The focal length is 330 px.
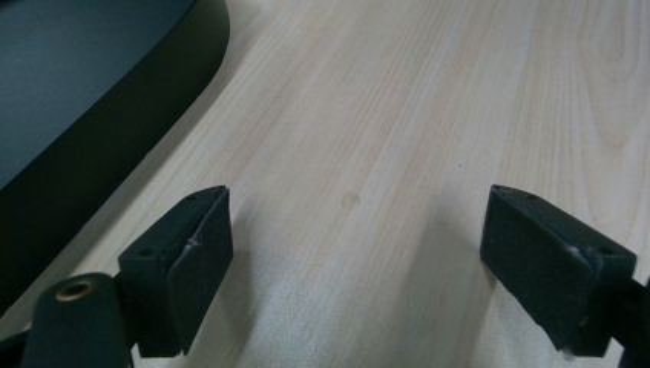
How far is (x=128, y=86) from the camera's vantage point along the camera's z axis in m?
0.100

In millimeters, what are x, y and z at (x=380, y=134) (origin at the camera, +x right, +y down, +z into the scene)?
(21, -19, 125)

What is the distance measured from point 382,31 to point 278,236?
109 mm

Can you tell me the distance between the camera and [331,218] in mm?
109

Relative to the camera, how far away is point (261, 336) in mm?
92

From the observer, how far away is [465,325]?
0.307ft

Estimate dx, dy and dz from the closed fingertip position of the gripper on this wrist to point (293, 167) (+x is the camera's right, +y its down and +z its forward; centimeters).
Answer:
(-2.1, -1.3, 0.5)

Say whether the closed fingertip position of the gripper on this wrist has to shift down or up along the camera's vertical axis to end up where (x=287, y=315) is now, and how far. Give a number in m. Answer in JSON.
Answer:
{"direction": "down", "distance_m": 0.030}

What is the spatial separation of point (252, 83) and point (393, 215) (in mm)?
79

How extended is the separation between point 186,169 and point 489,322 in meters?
0.108

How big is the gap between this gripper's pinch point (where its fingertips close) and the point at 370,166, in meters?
0.016

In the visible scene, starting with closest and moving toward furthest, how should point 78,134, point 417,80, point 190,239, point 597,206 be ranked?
1. point 190,239
2. point 78,134
3. point 597,206
4. point 417,80

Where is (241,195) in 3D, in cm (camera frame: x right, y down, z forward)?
(-2.8, 0.4, 11.3)

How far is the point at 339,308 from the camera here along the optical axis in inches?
3.76

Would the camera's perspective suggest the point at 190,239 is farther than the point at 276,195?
No

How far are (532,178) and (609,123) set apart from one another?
0.045 meters

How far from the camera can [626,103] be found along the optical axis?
133mm

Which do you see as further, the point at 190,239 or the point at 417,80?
the point at 417,80

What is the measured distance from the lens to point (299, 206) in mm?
111

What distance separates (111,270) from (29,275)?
0.067 feet

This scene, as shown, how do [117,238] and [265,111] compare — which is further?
[265,111]

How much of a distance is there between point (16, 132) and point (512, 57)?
20.1 cm

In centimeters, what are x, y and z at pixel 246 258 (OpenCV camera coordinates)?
(-2.4, 2.3, 10.2)

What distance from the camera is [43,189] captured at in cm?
8.8

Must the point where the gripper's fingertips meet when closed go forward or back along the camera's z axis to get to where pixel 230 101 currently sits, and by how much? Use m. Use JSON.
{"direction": "forward", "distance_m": 0.019}

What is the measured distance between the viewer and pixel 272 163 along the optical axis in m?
0.119

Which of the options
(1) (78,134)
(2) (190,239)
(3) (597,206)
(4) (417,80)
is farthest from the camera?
(4) (417,80)
